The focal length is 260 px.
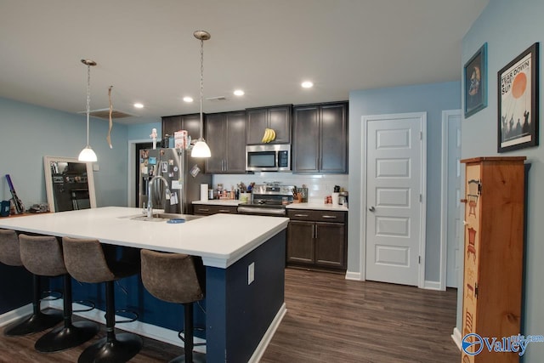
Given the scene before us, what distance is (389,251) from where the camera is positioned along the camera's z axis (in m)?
3.22

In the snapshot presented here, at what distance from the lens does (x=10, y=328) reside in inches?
86.8

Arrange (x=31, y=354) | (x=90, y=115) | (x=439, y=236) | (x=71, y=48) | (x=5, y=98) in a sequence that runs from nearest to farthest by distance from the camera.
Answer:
1. (x=31, y=354)
2. (x=71, y=48)
3. (x=439, y=236)
4. (x=5, y=98)
5. (x=90, y=115)

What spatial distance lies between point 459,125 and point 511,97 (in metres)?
1.80

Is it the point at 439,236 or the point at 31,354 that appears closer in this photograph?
the point at 31,354

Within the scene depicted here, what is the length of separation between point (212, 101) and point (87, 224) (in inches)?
94.3

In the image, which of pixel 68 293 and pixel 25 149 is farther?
pixel 25 149

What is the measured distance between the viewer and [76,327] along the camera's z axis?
2.16 m

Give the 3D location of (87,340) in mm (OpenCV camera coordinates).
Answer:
(-1491, 1288, 2080)

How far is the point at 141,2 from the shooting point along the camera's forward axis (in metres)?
1.68

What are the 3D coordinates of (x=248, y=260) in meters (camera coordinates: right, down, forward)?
(-0.16, 0.53, 1.73)

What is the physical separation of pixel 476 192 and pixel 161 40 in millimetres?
2498

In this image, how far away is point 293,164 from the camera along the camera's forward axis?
397 cm

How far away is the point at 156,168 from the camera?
4.25 meters

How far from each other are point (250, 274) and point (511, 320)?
146cm

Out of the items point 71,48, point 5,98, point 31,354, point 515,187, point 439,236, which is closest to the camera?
point 515,187

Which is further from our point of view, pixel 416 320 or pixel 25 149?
pixel 25 149

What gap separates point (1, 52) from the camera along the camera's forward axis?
2.35 meters

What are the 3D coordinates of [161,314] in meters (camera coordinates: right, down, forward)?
(-0.91, 1.09, 2.10)

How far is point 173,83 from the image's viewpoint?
3119 mm

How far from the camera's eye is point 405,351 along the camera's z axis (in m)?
1.97

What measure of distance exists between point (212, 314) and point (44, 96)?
13.4 feet

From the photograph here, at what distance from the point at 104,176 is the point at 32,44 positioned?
11.0 ft
